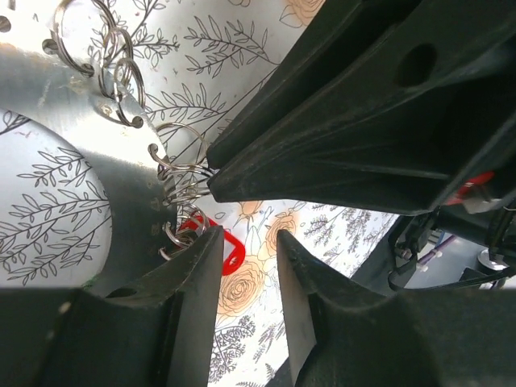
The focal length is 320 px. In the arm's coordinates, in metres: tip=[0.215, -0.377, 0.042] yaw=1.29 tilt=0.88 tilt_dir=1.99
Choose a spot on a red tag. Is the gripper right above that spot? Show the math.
Red tag: pixel (235, 258)
Where the gripper would land: (220, 219)
Error right in the image: about 0.009 m
Error up in the image: about -0.028 m
Image right, in the arm's axes = (cos(yaw), sin(yaw)) = (cos(1.29), sin(1.29)) = (0.277, 0.961)
Image up, in the arm's axes = (-sin(yaw), cos(yaw)) = (-0.961, 0.277)
Move = error right * image right + error up * image up = 0.009 * (0.277, 0.961) + (-0.028) * (-0.961, 0.277) = (0.029, 0.001) m
New position = tip + move = (0.215, -0.377) + (0.029, 0.001) = (0.244, -0.376) m
Length of the move = sqrt(0.029^2 + 0.001^2) = 0.029 m
Lined up (within 0.02 m)? 0.029 >= 0.02, so no
